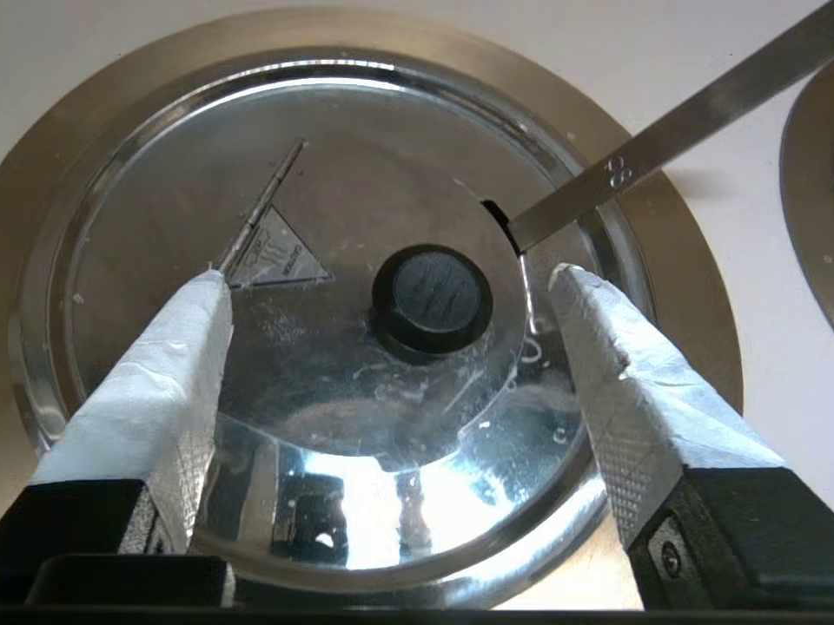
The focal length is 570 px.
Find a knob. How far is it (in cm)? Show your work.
Location: (430, 291)
Edges: (373, 312), (490, 288)
Size in the image = √((490 - 373)² + (312 - 288)²) = 119 px
Physical size ≈ 4.3 cm
Depth = focal length × physical size / size in the image = 570 × 4.3 / 119 = 20.6 cm
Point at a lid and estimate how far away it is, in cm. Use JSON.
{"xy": [352, 174], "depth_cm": 24.1}
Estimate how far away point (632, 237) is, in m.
0.23
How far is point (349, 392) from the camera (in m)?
0.20
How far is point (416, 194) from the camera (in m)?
0.24
